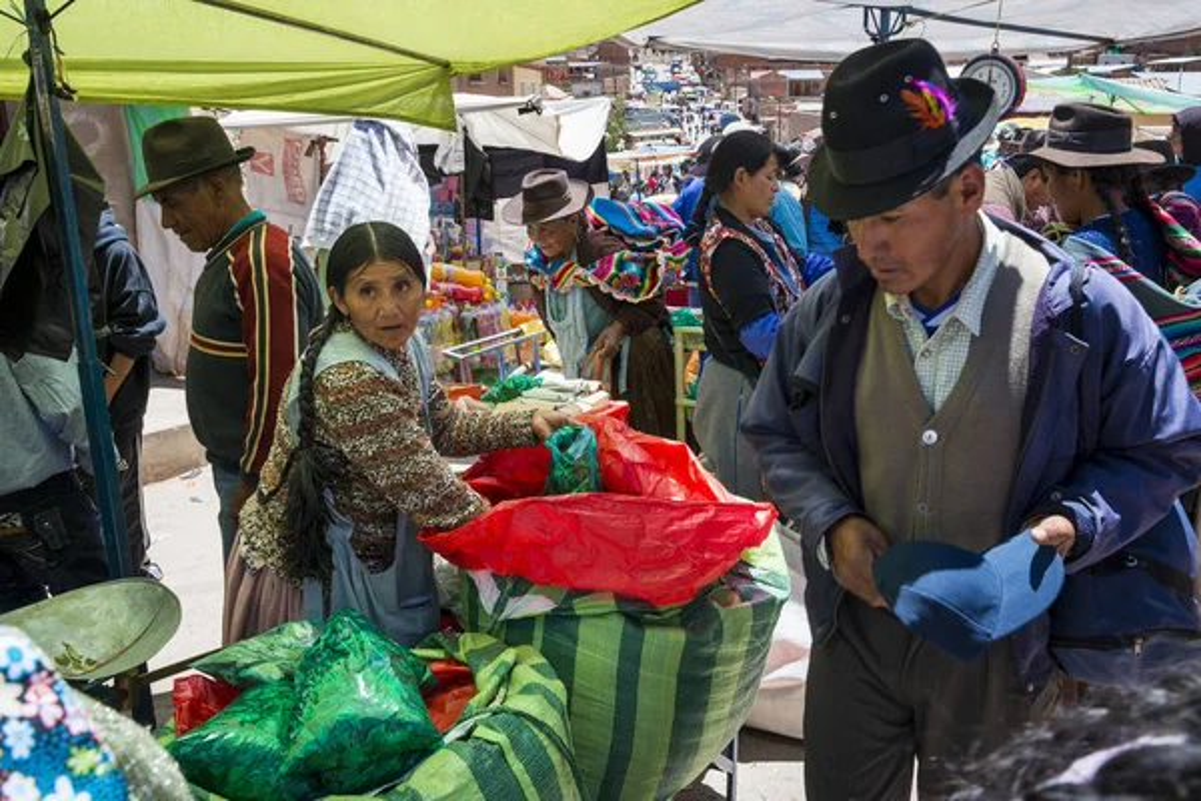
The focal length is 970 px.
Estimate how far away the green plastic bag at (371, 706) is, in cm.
170.0
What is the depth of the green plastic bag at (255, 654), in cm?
195.6
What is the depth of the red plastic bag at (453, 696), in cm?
202.6
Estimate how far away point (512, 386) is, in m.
2.969
